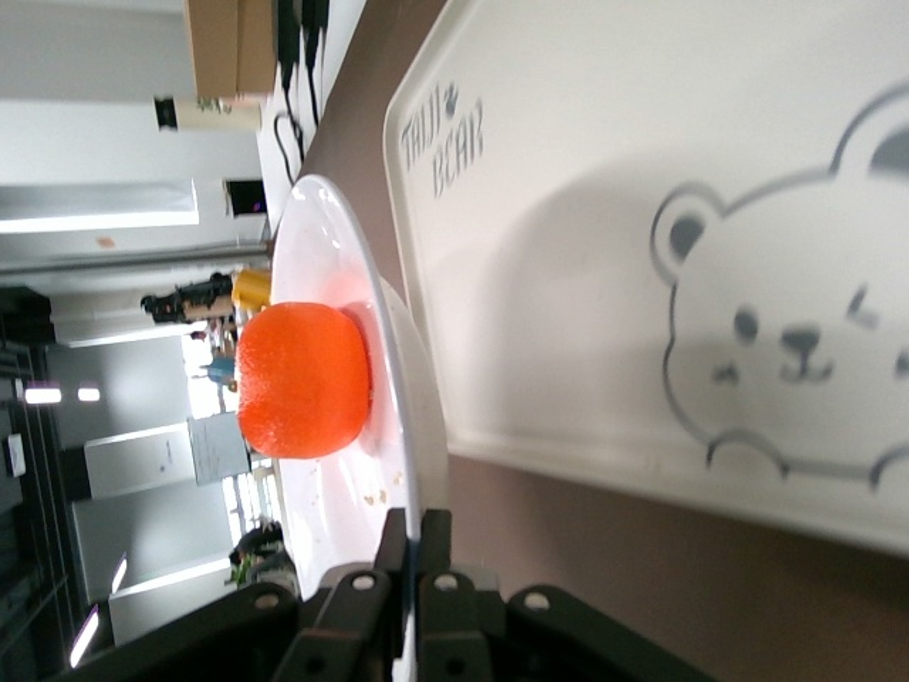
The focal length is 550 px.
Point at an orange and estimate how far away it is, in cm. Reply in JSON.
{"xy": [301, 351], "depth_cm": 21.3}
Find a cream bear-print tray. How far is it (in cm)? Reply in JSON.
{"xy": [651, 195], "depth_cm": 20.1}
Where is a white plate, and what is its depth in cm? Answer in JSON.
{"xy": [338, 496], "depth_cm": 27.1}
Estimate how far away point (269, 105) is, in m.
1.05
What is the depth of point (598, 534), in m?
0.27
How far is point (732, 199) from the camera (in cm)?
17.1
